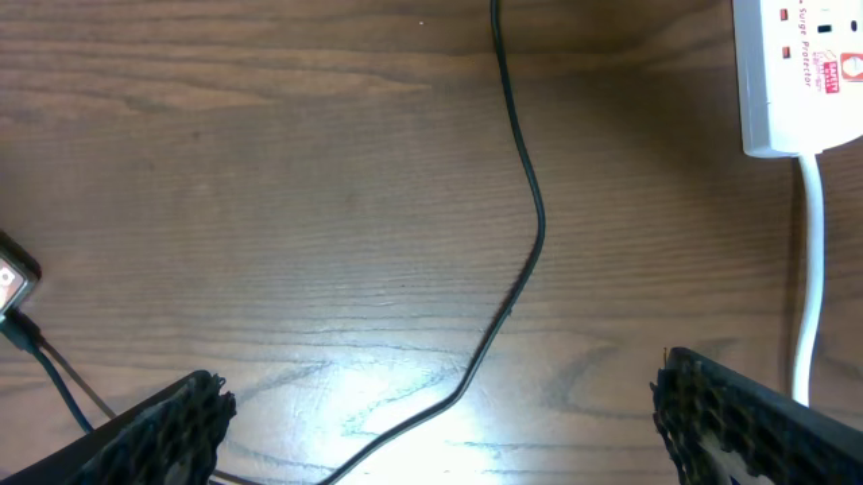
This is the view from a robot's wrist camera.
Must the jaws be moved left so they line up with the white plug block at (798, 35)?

Nope.

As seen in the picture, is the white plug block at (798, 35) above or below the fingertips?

In the picture, the white plug block at (798, 35) is above the fingertips.

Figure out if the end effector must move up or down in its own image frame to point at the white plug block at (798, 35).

To point right at the white plug block at (798, 35), the image-frame shift for the gripper is up.

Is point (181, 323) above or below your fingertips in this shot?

In the shot, point (181, 323) is above the fingertips.

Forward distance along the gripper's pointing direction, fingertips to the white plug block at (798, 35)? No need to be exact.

The gripper's remaining advance to be level with the white plug block at (798, 35) is 0.21 metres.

